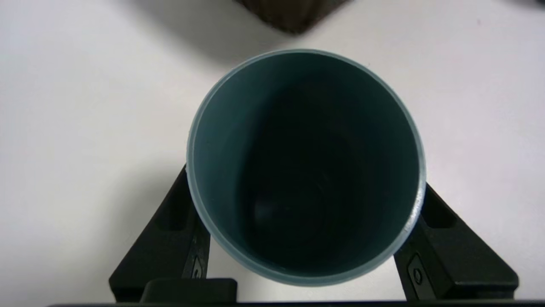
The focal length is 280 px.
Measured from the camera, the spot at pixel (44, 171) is 19 cm away.
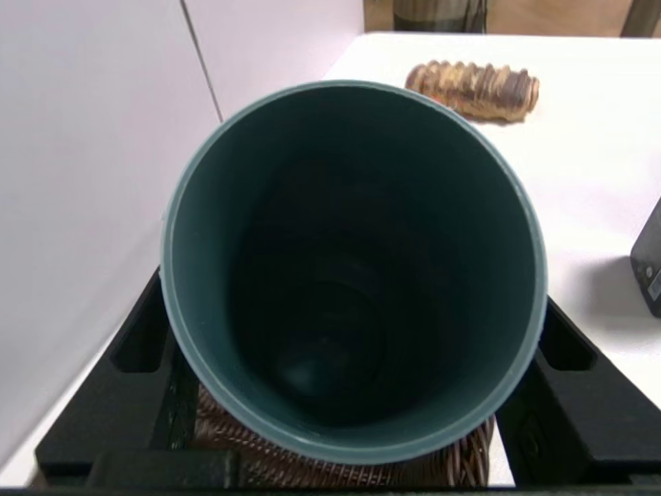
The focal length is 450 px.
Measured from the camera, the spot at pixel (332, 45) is 65 cm away.
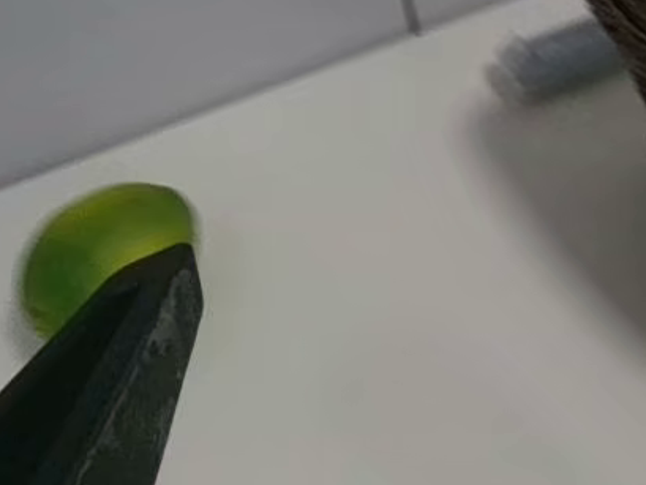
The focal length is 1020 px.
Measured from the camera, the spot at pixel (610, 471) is 39 cm away.
